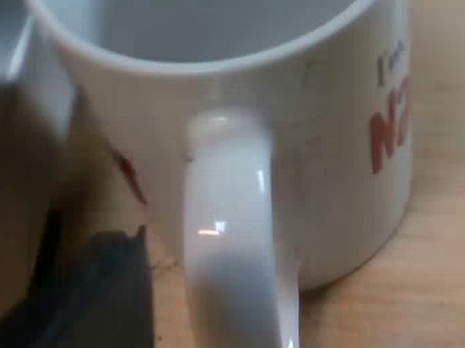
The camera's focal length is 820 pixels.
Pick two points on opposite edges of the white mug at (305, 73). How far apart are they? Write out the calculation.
Real size ≈ 7.1 cm
Edge pixels: (124, 162), (406, 25)
Apparent size = √((406 − 124)² + (162 − 25)²) = 314 px
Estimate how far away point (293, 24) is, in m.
0.238
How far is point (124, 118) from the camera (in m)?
0.170
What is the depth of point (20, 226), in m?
0.207
